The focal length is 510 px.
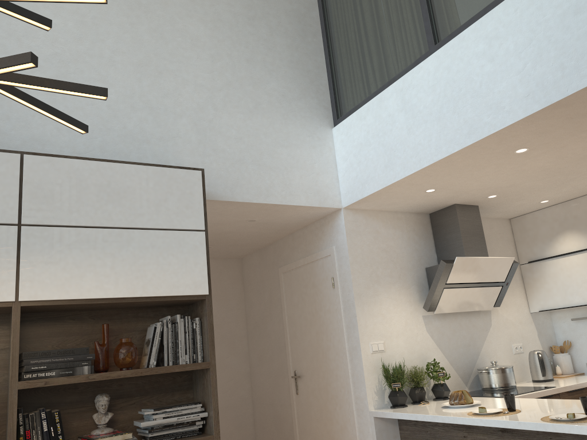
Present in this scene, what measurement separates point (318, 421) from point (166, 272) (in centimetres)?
218

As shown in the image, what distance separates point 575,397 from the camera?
4.01 m

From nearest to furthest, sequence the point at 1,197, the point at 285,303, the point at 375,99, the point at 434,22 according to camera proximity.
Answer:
the point at 1,197
the point at 434,22
the point at 375,99
the point at 285,303

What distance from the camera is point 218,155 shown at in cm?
367

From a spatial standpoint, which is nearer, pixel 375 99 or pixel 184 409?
pixel 184 409

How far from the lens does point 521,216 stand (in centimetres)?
504

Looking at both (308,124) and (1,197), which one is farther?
(308,124)

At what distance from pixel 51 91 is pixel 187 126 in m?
2.31

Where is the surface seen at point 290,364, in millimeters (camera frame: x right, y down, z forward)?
(-29, 1336, 4709)

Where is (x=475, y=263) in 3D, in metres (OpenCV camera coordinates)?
(1.49, 0.36, 4.17)

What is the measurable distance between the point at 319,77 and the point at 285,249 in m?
1.63

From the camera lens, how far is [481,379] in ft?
13.8

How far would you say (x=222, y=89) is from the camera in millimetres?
3842

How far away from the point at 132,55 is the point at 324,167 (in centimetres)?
166

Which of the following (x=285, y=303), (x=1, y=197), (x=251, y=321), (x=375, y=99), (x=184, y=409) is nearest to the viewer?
(x=1, y=197)

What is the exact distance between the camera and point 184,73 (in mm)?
3713

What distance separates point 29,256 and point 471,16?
2.86m

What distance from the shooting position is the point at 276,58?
4187mm

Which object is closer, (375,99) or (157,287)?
(157,287)

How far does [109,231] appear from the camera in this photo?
2.80m

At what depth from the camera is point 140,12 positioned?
3668 mm

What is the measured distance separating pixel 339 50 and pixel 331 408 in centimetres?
298

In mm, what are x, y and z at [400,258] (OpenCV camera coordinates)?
(900, 321, 4278)
